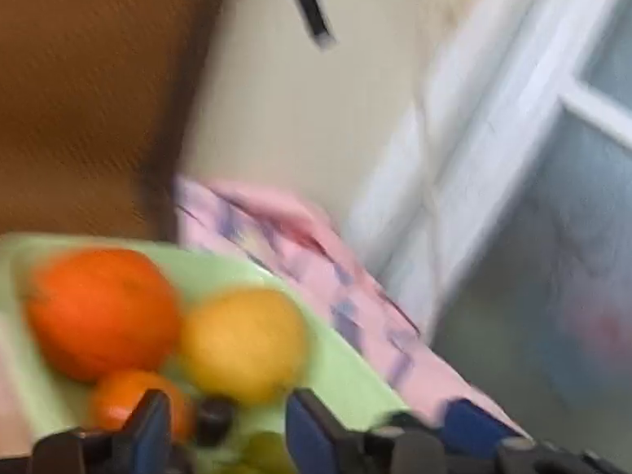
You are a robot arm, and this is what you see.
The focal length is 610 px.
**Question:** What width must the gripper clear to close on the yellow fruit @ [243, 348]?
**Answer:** 2.4 in

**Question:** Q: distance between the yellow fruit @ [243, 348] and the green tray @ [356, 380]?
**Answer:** 2.6 in

